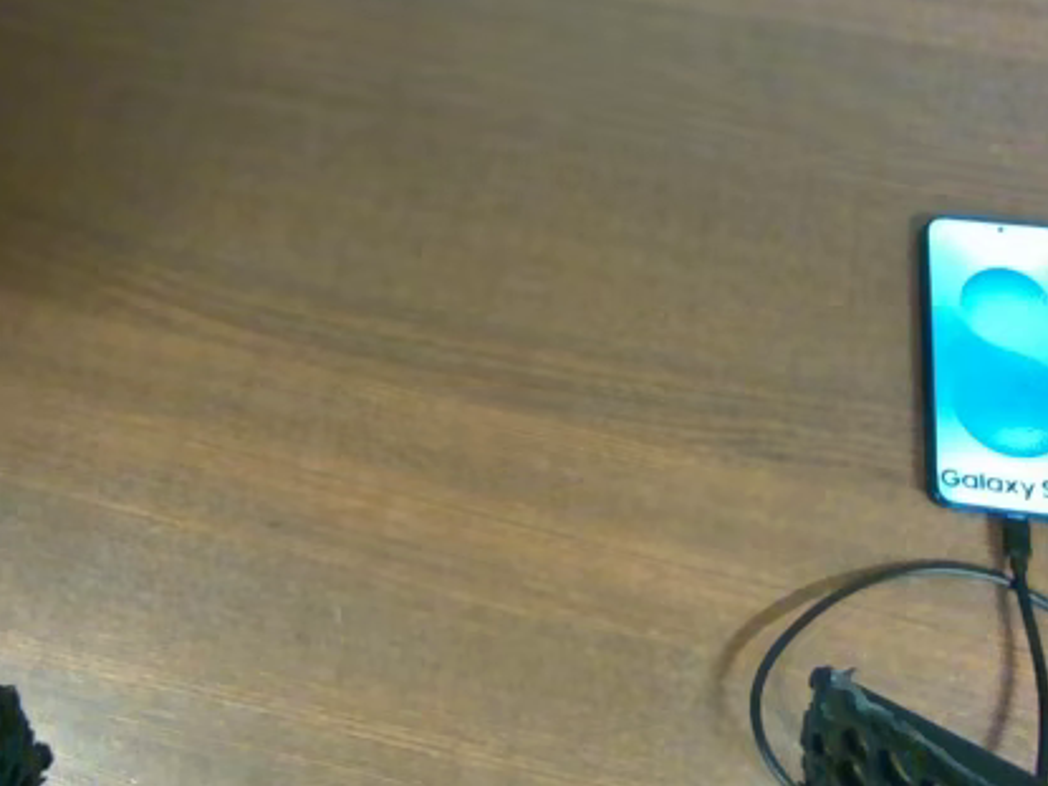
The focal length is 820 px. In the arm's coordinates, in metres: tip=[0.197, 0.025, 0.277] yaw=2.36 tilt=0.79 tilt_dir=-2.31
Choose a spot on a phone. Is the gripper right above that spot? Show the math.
Phone: at (1013, 428)
Spot straight below the gripper: (444, 723)
Error right in the picture ≈ 0.272 m
Error up in the picture ≈ 0.135 m
Picture right, in the arm's axes = (cos(yaw), sin(yaw)) = (cos(2.36), sin(2.36)) = (-0.710, 0.704)
Picture up, in the arm's axes = (-sin(yaw), cos(yaw)) = (-0.704, -0.710)
Move = error right · picture right + error up · picture up = 0.272 · (-0.710, 0.704) + 0.135 · (-0.704, -0.710) = (-0.288, 0.096) m
Goal = tip + move = (0.197, 0.025) + (-0.288, 0.096) = (-0.091, 0.121) m
Length of the move = √((-0.288)² + 0.096²) = 0.304 m
Lined up (within 0.02 m)? 0.304 ≥ 0.02, so no
